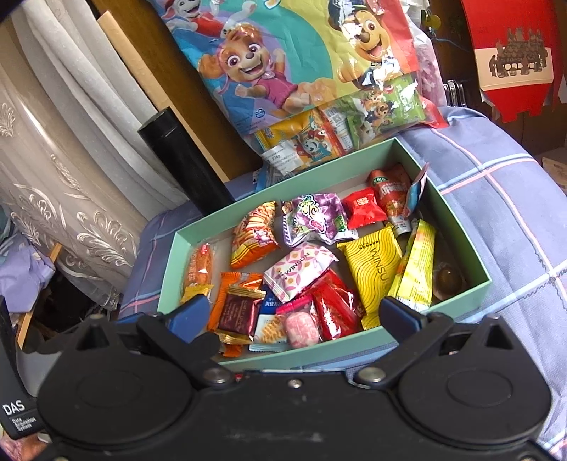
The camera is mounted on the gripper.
Seen from the camera, the spot at pixel (89,176) lies at a depth of 49.7 cm.
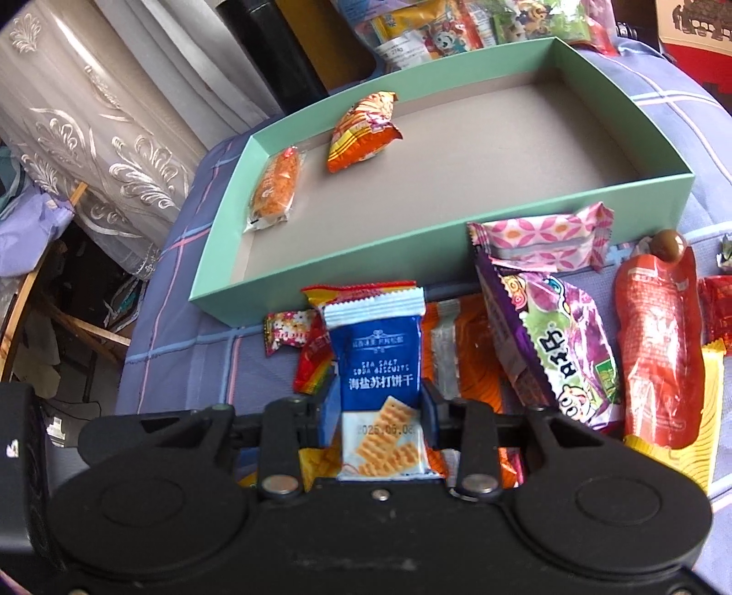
Seen from the camera, the spot at pixel (424,70) lies at a depth of 30.0 cm.
